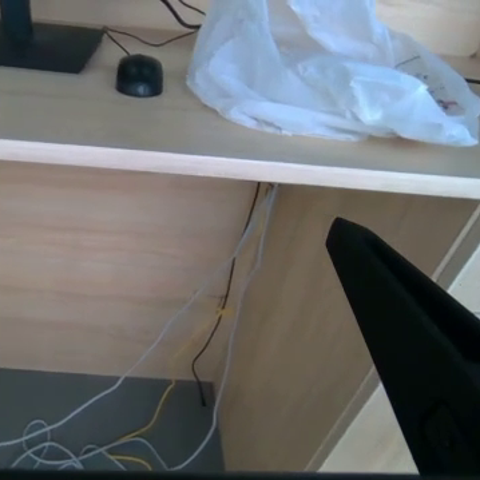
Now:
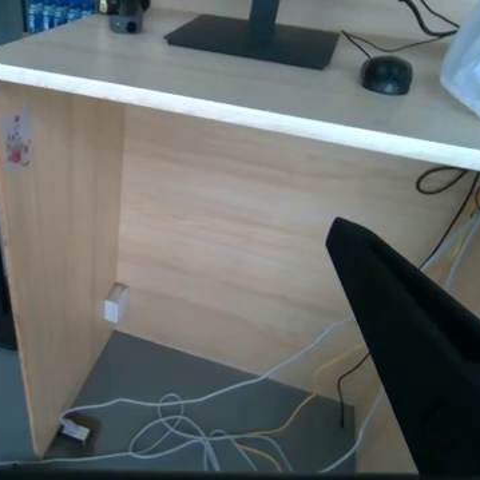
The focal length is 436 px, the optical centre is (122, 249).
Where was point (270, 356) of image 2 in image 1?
[127, 355]
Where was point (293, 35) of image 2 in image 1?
[53, 35]
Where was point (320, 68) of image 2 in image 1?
[77, 73]
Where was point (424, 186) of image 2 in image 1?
hidden
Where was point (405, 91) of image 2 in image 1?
[159, 91]
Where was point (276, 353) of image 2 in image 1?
[132, 351]
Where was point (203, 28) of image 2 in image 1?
out of view
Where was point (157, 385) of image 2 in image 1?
[17, 416]
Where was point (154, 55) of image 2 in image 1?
out of view
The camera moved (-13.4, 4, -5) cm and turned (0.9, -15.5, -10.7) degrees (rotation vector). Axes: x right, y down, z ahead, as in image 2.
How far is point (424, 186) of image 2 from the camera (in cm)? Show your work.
Same point in image 1: hidden, so can't triangulate
Estimated depth ≈ 81.4 cm
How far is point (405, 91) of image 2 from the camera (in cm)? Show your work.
Same point in image 1: (159, 91)
Lens distortion: too large to triangulate
Estimated depth ≈ 48.6 cm
